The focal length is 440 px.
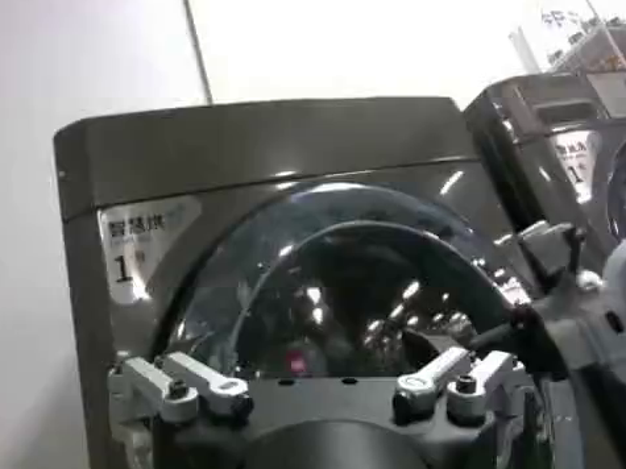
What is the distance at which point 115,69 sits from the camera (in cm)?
147.9

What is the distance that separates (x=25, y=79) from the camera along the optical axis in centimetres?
135.7

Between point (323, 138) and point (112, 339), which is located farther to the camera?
point (323, 138)

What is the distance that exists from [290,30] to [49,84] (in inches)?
37.64

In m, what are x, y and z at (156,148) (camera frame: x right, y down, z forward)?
(-0.204, -0.112, 0.554)

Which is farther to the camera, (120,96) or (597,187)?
(120,96)

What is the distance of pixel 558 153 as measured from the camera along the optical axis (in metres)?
0.81

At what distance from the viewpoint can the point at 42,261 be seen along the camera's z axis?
3.886 feet

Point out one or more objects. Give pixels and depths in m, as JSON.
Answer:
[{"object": "dryer door", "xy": [357, 295], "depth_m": 0.582}]

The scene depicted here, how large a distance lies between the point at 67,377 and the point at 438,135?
1.08m

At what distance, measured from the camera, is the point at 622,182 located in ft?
2.74

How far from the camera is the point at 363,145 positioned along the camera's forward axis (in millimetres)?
670

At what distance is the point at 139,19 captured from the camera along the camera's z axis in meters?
1.59

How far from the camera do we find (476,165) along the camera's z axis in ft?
2.46

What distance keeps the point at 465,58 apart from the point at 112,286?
6.844 feet

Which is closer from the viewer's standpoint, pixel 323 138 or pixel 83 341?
pixel 83 341

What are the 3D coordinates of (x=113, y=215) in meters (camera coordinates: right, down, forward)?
(-0.239, -0.023, 0.508)

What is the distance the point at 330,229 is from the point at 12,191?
3.702 ft
